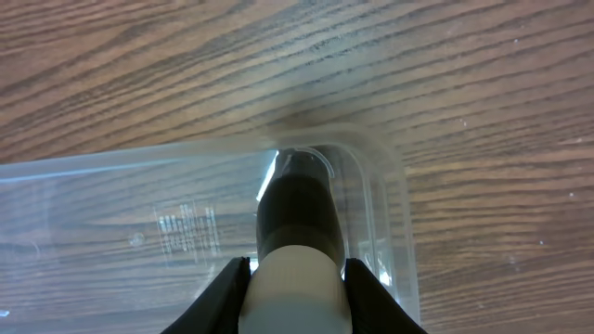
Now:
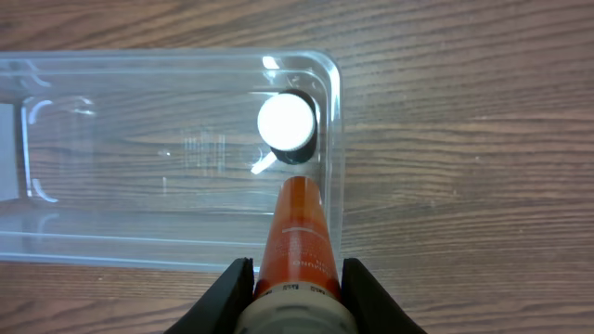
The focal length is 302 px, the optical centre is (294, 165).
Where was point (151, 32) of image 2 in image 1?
[94, 73]
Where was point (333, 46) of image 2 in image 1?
[359, 65]
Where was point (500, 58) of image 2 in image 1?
out of view
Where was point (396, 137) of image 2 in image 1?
[457, 181]
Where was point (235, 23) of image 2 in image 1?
[211, 47]
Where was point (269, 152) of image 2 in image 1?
hidden
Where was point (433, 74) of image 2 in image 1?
[504, 88]
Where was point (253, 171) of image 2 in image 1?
hidden
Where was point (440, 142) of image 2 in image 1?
[518, 180]
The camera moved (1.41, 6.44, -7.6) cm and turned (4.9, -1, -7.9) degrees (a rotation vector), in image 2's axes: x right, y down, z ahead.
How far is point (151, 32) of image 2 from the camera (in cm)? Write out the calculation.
Match in image 1: (94, 73)
Lens distortion: small
Without the rotation = (94, 73) rotated by (-4.9, 1, 7.9) degrees = (119, 76)
Shift in y = 76 - 32 = 44 px
Pixels from centre = 76 - 165 = -89 px
Depth = (focal length * move down - pixels from centre * move ahead) / shift = (302 * 6.44 - (-89) * (-7.6)) / 44 = (1944.88 - 676.4) / 44 = 1268.48 / 44 = 28.8 cm
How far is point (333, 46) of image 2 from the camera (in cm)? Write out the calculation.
Match in image 1: (359, 65)
Lens distortion: small
Without the rotation = (359, 65) rotated by (-4.9, 1, 7.9) degrees = (374, 102)
Shift in y = 102 - 46 = 56 px
Pixels from centre = 102 - 165 = -63 px
Depth = (focal length * move down - pixels from centre * move ahead) / shift = (302 * 6.44 - (-63) * (-7.6)) / 56 = (1944.88 - 478.8) / 56 = 1466.08 / 56 = 26.2 cm
